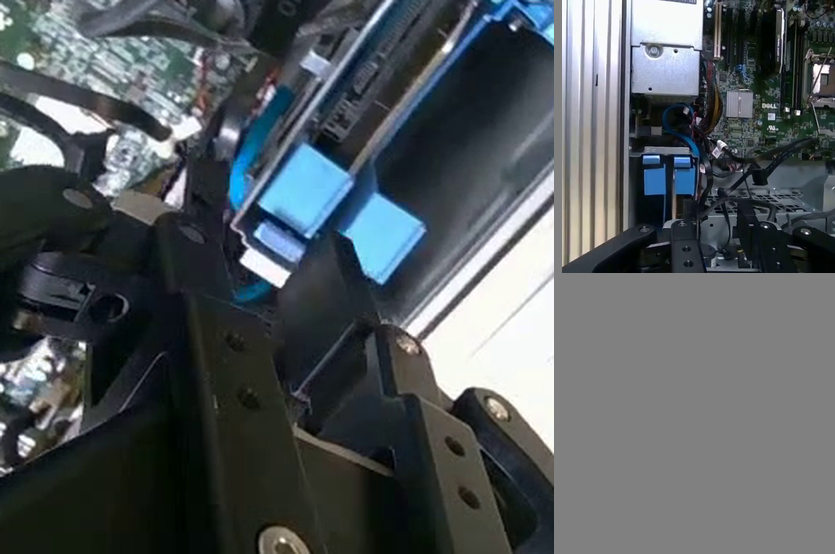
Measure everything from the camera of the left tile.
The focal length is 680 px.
| point [549, 246] / the disk seen at [385, 77] distance | 0.222 meters |
| camera depth of point [285, 474] | 0.074 meters |
| the disk seen at [385, 77] camera depth | 0.211 meters |
